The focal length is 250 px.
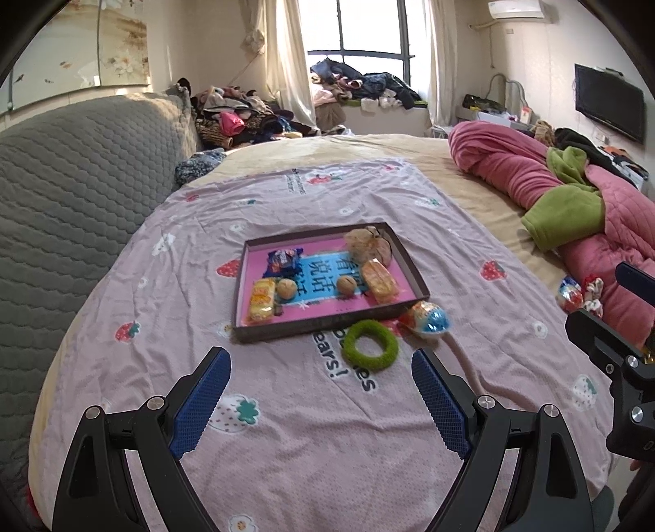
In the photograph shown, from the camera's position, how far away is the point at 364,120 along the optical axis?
241.2 centimetres

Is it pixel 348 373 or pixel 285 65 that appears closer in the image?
pixel 348 373

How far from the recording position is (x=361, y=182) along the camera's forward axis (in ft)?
2.473

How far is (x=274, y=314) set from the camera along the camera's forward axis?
398mm

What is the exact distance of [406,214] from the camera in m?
0.594

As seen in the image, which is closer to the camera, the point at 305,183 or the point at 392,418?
the point at 392,418

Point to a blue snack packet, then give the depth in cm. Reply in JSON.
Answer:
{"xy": [284, 262], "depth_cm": 45.6}

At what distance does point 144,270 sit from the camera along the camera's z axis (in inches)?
19.55

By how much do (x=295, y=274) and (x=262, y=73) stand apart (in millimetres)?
2504

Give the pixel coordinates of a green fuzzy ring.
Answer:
(370, 346)

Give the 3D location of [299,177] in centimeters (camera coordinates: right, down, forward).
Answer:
(-8.7, -36.2, 83.5)

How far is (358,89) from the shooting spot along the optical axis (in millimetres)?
2236

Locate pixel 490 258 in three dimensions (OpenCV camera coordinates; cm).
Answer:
(35.5, -4.7, 45.3)

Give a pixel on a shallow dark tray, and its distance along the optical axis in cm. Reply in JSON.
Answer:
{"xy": [327, 327], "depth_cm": 36.9}

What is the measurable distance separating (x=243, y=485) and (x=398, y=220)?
0.587 metres

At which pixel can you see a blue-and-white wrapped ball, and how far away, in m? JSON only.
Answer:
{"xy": [430, 319], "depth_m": 0.310}

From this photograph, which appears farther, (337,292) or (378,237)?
(378,237)

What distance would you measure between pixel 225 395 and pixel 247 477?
0.115 metres

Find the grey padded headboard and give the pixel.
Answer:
(82, 183)

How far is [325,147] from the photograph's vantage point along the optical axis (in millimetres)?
1224

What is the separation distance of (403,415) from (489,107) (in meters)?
3.468

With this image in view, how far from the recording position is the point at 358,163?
926mm

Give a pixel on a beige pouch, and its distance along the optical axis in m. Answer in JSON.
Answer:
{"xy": [368, 243], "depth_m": 0.463}
